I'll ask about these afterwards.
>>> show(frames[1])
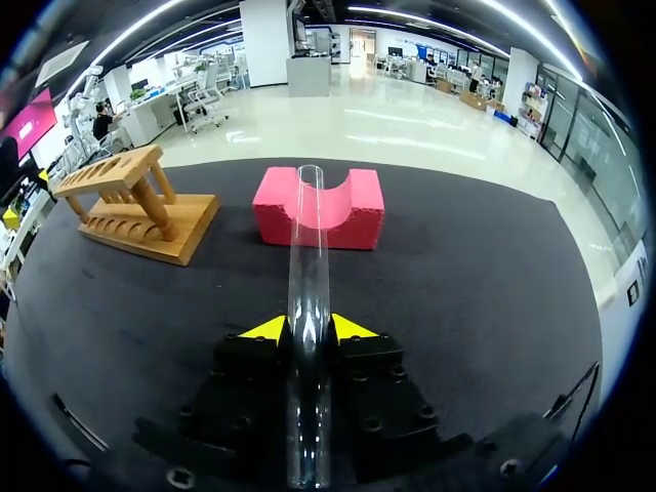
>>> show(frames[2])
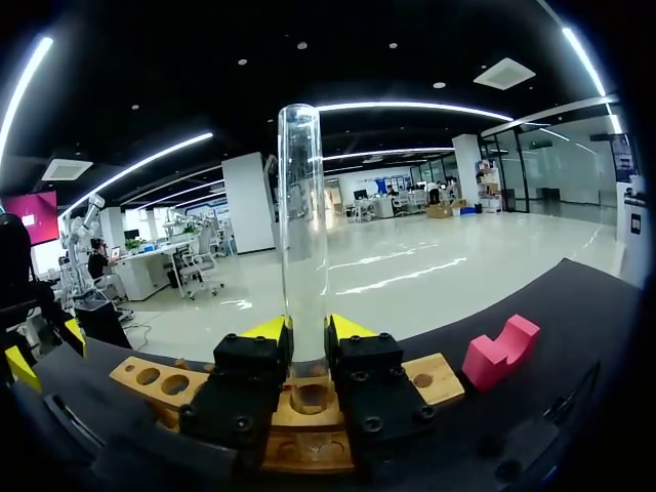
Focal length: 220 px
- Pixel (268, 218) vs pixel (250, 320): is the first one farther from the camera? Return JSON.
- {"estimate": true}
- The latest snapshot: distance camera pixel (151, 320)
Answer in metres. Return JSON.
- {"estimate_m": 1.93}
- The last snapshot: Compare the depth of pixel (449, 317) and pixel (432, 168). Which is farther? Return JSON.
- {"estimate": "pixel (432, 168)"}
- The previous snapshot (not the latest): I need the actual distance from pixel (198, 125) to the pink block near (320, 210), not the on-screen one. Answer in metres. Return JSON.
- {"estimate_m": 3.25}
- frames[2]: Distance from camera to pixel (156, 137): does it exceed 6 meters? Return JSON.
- {"estimate": false}
